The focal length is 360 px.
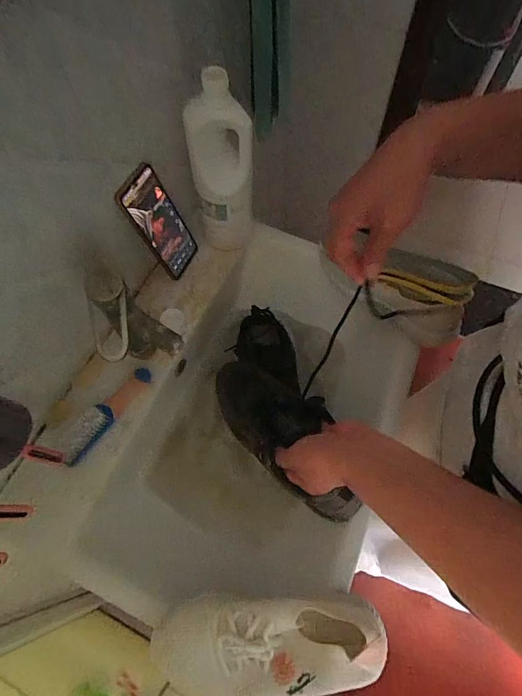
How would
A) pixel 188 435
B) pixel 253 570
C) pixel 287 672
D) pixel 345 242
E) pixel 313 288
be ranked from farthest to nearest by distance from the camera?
pixel 313 288, pixel 188 435, pixel 253 570, pixel 287 672, pixel 345 242

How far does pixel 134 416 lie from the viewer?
0.527m

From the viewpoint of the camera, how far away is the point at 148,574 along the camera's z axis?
48.5cm

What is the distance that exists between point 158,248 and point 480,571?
1.769 feet

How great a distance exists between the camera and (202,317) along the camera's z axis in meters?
0.608

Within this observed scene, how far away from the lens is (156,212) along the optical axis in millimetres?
540

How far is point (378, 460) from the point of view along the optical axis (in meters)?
0.318

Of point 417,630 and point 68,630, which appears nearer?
point 68,630

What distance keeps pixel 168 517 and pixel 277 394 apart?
261mm

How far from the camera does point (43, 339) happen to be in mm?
461

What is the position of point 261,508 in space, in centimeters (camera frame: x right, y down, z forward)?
(0.0, 24.8, 55.5)

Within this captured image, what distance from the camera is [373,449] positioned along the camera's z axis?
0.330m

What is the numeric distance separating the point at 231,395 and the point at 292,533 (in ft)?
0.721

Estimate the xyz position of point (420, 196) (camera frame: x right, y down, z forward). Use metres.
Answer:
(0.131, -0.125, 0.297)

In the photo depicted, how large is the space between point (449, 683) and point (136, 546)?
1265 mm

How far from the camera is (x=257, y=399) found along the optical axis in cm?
48.4

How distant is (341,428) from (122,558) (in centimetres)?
36.4

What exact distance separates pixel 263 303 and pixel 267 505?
0.353 metres

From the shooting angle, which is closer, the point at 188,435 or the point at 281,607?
the point at 281,607

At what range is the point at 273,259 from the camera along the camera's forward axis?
65.5 cm

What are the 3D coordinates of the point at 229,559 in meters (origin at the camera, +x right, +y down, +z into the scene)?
(-0.044, 0.298, 0.506)

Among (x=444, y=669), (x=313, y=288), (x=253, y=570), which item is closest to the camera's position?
(x=253, y=570)

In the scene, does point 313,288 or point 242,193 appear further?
point 313,288
